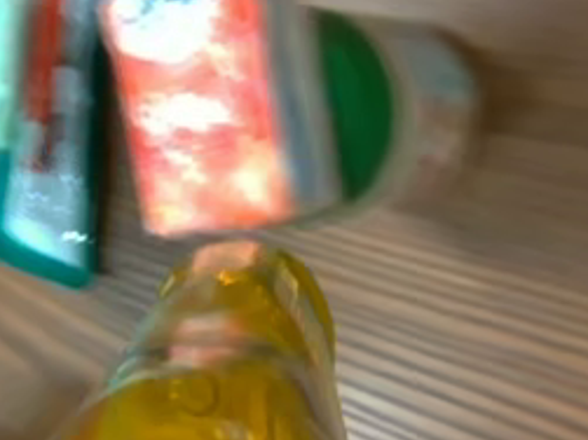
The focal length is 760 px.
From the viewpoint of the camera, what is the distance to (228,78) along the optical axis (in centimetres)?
20.2

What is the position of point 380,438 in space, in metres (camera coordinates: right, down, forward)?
(0.035, 0.092, 0.320)

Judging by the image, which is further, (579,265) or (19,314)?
(19,314)

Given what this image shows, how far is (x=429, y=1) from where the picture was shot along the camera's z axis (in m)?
0.28

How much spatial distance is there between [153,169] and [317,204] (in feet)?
0.16

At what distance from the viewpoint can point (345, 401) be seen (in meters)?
0.33

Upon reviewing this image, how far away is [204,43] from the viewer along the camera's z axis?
204 millimetres

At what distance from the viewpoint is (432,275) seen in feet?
0.98

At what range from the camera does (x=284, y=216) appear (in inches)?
8.01

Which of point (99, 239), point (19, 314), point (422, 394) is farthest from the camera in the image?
point (19, 314)

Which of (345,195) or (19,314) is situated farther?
(19,314)

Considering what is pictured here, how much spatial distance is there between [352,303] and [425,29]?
0.11 m

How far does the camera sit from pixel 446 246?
0.963ft

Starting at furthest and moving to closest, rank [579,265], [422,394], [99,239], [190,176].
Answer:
[99,239]
[422,394]
[579,265]
[190,176]

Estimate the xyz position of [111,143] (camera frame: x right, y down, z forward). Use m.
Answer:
(-0.095, -0.039, 0.387)

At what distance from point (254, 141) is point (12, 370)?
0.34m

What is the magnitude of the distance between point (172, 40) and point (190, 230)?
53 mm

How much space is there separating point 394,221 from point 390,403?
76 mm

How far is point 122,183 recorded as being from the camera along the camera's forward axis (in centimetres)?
38.6

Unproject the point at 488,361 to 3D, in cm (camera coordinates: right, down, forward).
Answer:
(7.1, 5.3, 29.0)

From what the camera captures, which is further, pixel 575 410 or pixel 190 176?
pixel 575 410

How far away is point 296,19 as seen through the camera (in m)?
0.21

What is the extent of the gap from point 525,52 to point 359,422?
15.9 cm
